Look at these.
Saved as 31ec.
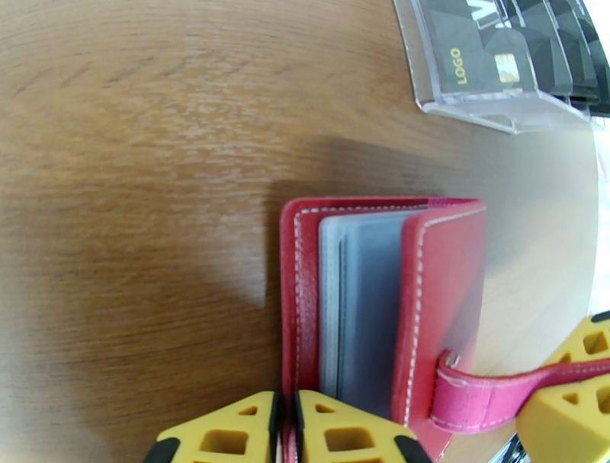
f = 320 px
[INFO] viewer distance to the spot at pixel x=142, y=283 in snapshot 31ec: 2.8 inches.
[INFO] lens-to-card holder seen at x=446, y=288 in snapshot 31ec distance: 3.1 inches.
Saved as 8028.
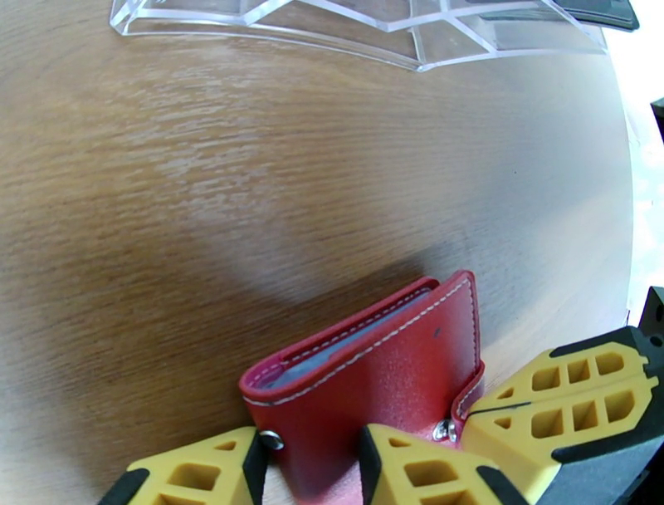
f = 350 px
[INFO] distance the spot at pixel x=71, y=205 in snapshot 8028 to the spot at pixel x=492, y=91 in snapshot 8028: 5.8 inches.
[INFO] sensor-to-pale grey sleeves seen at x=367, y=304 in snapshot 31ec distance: 3.1 inches.
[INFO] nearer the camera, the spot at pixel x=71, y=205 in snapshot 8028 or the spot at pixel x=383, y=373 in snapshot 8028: The spot at pixel x=71, y=205 in snapshot 8028.
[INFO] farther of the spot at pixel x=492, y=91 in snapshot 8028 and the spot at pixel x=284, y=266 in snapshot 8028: The spot at pixel x=492, y=91 in snapshot 8028.
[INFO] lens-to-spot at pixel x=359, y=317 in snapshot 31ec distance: 3.0 inches.
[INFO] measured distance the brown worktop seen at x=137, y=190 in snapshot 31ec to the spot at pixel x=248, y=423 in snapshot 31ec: 2.5 inches.
